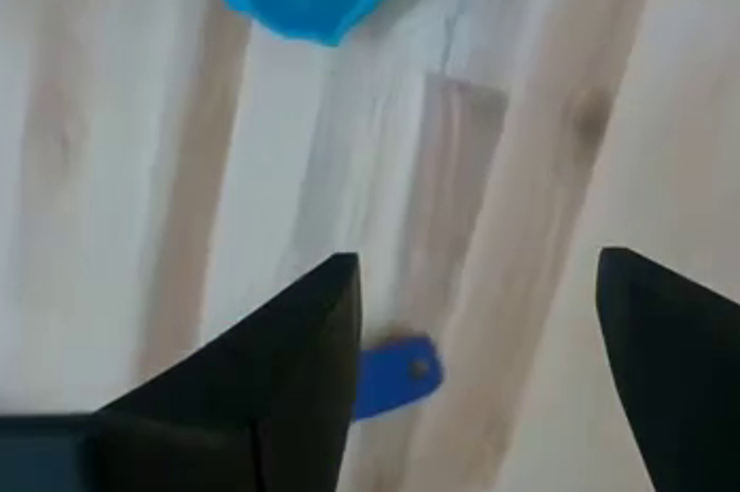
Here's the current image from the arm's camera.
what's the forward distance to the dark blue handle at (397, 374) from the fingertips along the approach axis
0.179 m

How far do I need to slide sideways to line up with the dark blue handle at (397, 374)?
Left 0.018 m

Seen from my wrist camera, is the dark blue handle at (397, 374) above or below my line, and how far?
Down 0.153 m

